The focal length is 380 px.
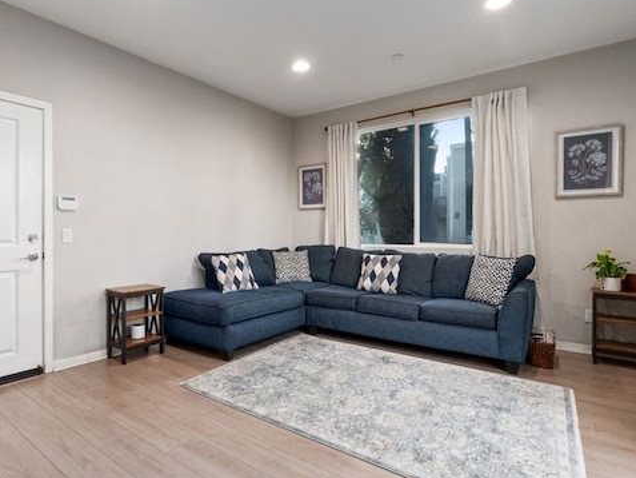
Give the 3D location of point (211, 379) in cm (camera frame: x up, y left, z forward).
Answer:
(-106, 81, 275)

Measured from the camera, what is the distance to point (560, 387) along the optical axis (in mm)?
2857

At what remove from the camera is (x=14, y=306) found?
257 centimetres

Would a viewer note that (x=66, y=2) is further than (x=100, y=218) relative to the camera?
No

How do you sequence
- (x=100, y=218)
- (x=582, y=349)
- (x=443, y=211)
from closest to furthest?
(x=100, y=218)
(x=582, y=349)
(x=443, y=211)

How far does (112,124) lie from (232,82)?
1.49 metres

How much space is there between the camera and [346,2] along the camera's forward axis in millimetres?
2788

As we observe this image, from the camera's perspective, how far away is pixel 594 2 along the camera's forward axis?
299 centimetres

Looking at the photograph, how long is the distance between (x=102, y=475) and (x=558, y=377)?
10.4ft

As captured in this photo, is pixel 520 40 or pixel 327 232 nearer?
pixel 520 40

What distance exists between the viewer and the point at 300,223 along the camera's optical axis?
18.2 feet

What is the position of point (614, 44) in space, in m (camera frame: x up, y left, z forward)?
(1.71, -2.58, 3.67)

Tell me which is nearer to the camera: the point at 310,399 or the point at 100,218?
the point at 310,399

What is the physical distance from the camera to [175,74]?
12.6 ft

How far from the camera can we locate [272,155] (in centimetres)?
527

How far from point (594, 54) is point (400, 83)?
5.56ft

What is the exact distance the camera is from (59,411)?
2.14 meters

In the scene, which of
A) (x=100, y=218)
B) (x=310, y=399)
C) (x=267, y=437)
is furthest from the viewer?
(x=100, y=218)

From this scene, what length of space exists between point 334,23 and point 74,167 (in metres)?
2.43

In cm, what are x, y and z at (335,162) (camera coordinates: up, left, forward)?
(103, -20, 515)

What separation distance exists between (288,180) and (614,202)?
3647 millimetres

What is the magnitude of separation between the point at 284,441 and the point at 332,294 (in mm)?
2114

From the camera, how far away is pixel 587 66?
12.4 ft
